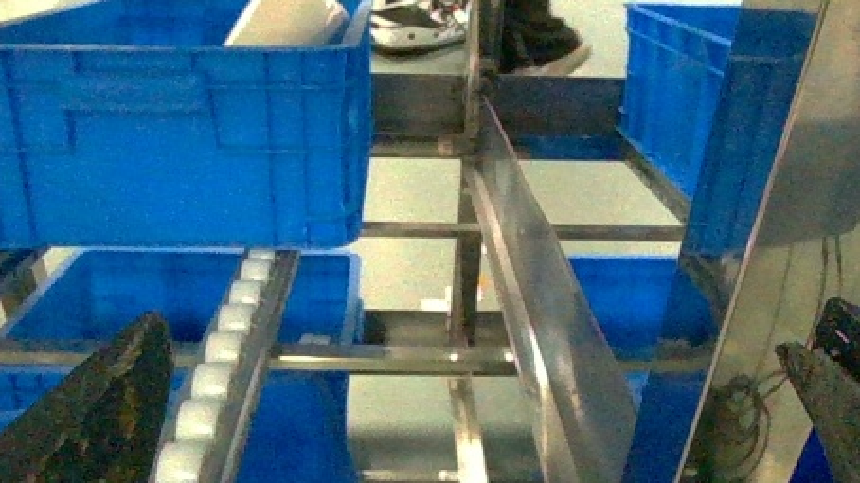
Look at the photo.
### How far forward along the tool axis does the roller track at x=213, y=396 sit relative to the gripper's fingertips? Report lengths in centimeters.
24

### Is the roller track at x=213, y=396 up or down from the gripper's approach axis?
down

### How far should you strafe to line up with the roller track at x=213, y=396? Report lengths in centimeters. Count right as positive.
-13

